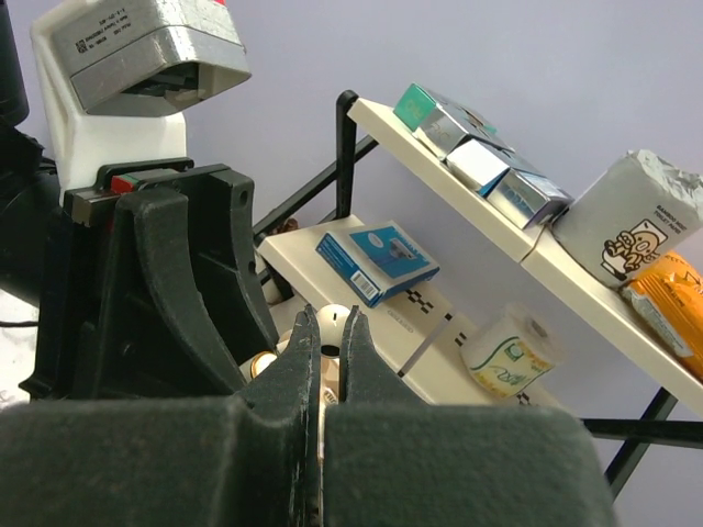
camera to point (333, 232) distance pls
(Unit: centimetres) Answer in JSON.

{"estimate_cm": 58.1}

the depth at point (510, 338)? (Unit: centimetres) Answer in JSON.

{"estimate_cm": 54.0}

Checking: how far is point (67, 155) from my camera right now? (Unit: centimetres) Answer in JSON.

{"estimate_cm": 12.7}

